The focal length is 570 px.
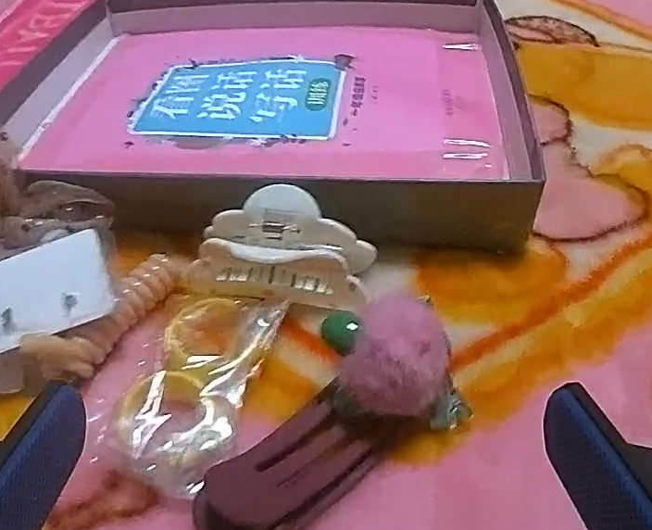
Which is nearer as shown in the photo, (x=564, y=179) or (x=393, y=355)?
(x=393, y=355)

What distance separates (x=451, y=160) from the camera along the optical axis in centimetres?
28.6

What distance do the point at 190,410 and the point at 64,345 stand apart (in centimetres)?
5.6

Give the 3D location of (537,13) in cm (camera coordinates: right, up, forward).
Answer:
(17.6, 20.5, 41.3)

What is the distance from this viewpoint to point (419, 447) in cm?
18.8

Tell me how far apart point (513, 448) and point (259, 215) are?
132mm

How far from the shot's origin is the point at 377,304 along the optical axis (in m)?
0.180

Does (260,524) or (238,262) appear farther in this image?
(238,262)

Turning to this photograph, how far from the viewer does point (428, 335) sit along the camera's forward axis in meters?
0.172

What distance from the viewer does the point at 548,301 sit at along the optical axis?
0.750 ft

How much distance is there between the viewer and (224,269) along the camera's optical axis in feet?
0.751

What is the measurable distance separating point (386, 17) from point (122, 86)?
0.198 meters

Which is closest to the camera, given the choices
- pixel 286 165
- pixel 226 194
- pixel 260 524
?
pixel 260 524

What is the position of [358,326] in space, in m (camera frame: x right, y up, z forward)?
(0.010, -0.019, 0.178)

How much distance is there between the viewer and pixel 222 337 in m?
0.208

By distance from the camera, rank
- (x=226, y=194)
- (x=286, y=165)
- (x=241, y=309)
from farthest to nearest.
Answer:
(x=286, y=165)
(x=226, y=194)
(x=241, y=309)

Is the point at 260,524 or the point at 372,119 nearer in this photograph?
the point at 260,524

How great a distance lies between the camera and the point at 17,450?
0.265 ft

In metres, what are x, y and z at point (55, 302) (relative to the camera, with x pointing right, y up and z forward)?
(-0.104, -0.016, 0.202)

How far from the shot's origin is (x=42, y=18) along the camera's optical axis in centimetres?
47.1

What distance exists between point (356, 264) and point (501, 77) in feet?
0.540

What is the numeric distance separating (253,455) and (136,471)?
0.044 metres

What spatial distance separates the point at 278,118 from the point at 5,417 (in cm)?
21.7
